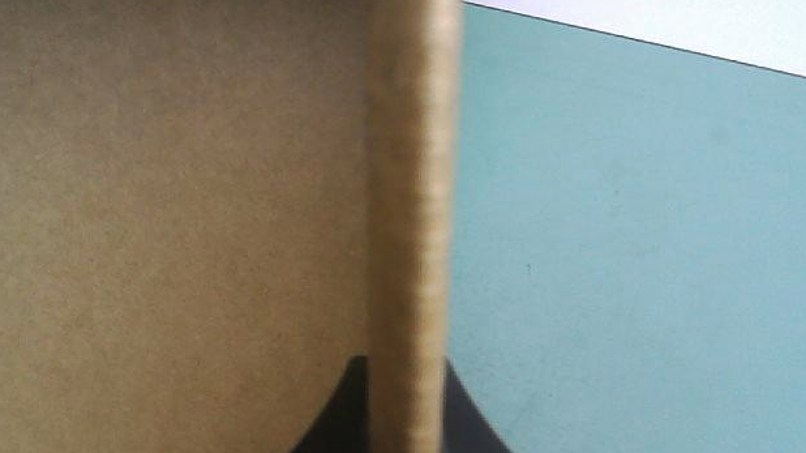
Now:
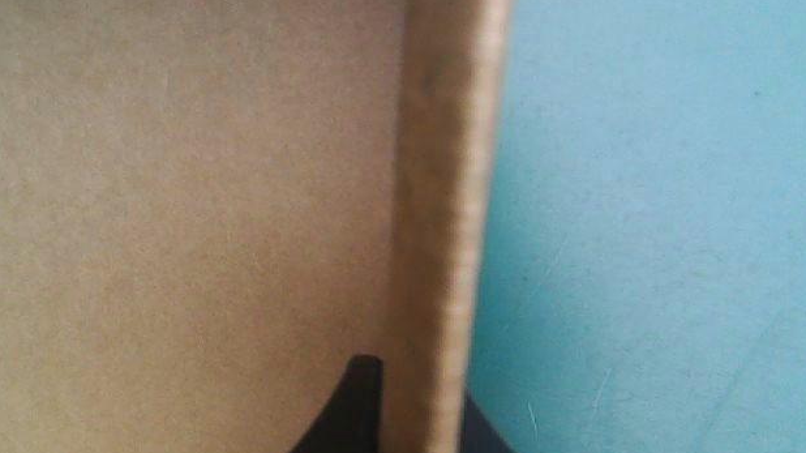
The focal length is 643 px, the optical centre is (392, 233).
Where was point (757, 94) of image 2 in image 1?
[522, 264]
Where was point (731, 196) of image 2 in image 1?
[506, 318]
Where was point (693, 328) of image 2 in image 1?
[480, 393]
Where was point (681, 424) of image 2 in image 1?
out of view
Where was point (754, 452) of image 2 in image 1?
out of view
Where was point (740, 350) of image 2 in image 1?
[506, 408]
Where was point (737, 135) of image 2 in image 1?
[511, 284]
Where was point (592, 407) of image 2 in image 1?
hidden
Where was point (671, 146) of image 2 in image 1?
[475, 287]
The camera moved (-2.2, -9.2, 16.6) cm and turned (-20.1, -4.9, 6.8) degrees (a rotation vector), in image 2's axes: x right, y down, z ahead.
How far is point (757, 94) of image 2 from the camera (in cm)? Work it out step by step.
Same point in image 1: (522, 264)
Lens distortion: small
Without the rotation = (522, 264) rotated by (20.1, 4.9, -6.8) degrees = (578, 10)
Disparity in x = 578 - 757 = -179 px
Pixels from centre = 578 - 392 = 186 px
Depth = (focal length * move right - pixels from centre * move ahead) / disparity = (643 * (-2.2) - 186 * 16.6) / (-179) = (-1414.6 - 3087.6) / (-179) = -4502.2 / (-179) = 25.2 cm
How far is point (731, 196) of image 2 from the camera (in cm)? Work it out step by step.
Same point in image 1: (506, 318)
Lens distortion: small
Without the rotation = (506, 318) rotated by (20.1, 4.9, -6.8) degrees = (563, 71)
Disparity in x = 563 - 731 = -168 px
Pixels from centre = 563 - 392 = 171 px
Depth = (focal length * move right - pixels from centre * move ahead) / disparity = (643 * (-2.2) - 171 * 16.6) / (-168) = (-1414.6 - 2838.6) / (-168) = -4253.2 / (-168) = 25.3 cm
